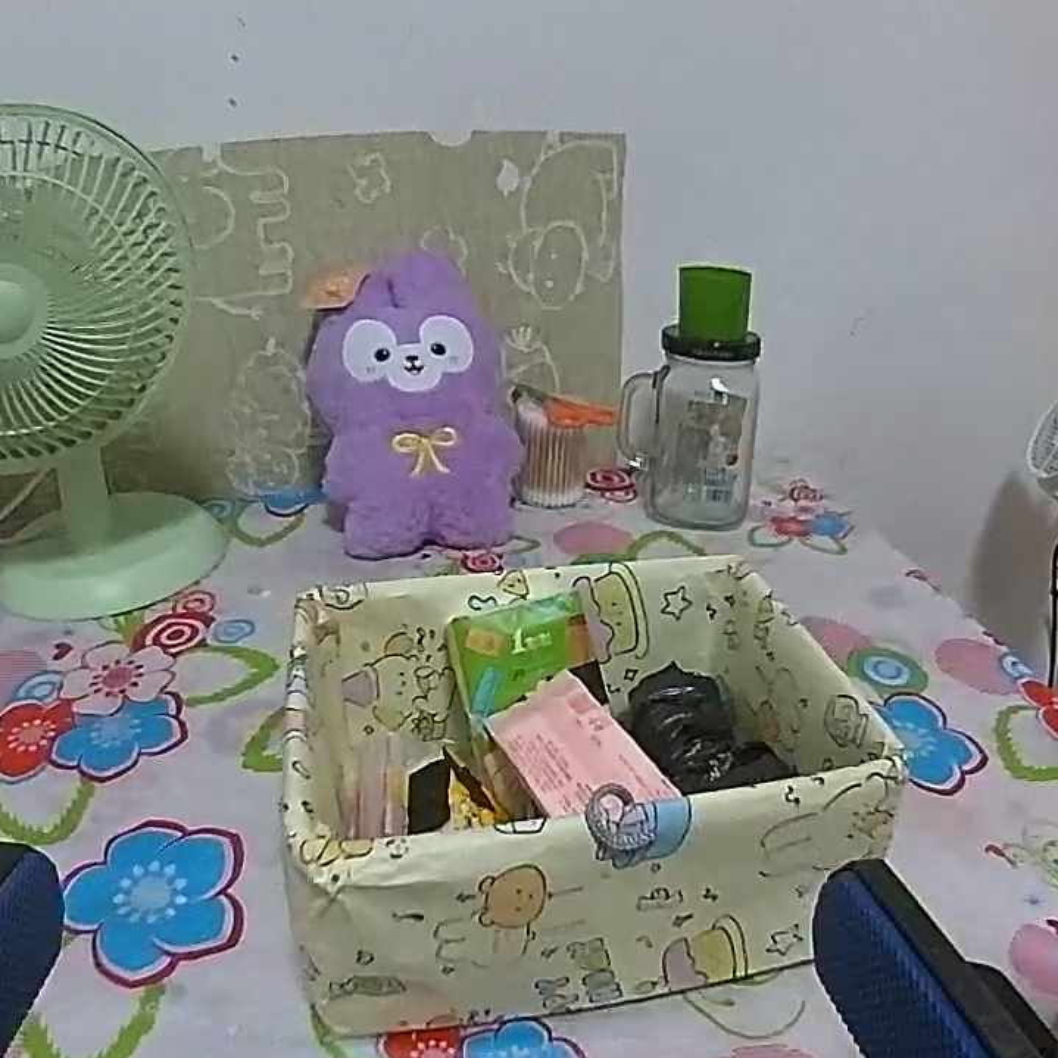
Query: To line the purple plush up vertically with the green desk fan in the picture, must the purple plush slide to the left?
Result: Yes.
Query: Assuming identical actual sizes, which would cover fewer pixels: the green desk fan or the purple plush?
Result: The purple plush.
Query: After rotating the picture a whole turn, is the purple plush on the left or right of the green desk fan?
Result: Right.
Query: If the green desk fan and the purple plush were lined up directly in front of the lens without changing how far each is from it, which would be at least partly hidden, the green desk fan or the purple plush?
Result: The purple plush.
